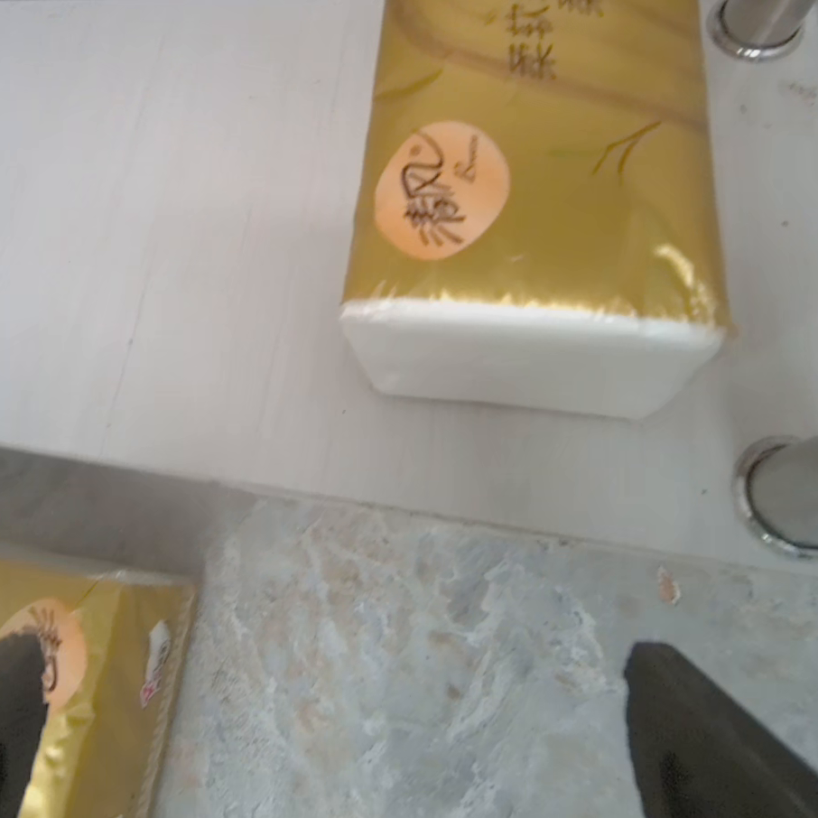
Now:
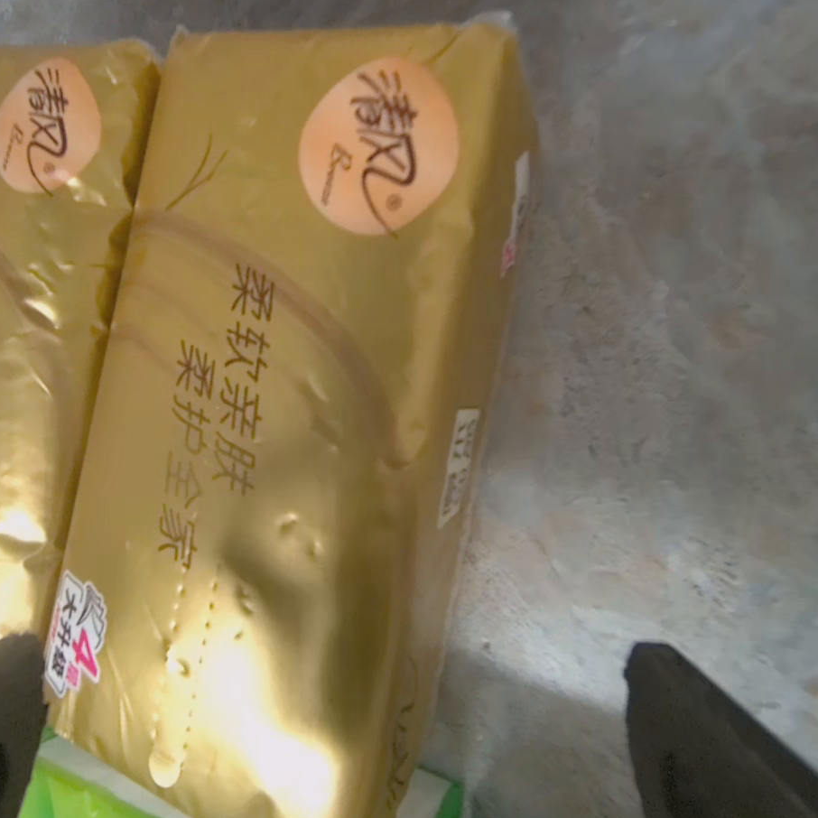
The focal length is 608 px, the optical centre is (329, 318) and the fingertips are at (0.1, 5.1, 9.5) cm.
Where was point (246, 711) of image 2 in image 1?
out of view
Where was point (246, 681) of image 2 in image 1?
out of view
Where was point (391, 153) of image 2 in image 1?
[42, 669]
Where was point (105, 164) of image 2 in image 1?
out of view
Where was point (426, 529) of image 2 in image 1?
out of view
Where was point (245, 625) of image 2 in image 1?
out of view
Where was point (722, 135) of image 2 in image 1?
[307, 576]
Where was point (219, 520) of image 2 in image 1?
out of view
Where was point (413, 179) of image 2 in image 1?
[55, 687]
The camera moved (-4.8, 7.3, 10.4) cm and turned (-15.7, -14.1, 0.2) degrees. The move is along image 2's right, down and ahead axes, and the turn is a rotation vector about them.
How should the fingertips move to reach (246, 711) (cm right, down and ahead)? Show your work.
Match in image 1: out of view, so can't triangulate
Estimated depth ≈ 12.4 cm
Right of the camera ≈ -1.7 cm
Down from the camera ≈ 7.5 cm
Offset = (right, down, depth) - fingertips = (-1.7, 7.5, 12.4) - (0.1, 5.1, 9.5) = (-1.8, 2.4, 2.9) cm
Between the fingers? no
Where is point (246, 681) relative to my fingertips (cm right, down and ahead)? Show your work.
Match in image 1: out of view, so can't triangulate
Estimated depth ≈ 12.4 cm
Right of the camera ≈ -1.7 cm
Down from the camera ≈ 6.9 cm
Offset = (right, down, depth) - fingertips = (-1.7, 6.9, 12.4) - (0.1, 5.1, 9.5) = (-1.8, 1.8, 2.9) cm
Between the fingers? no
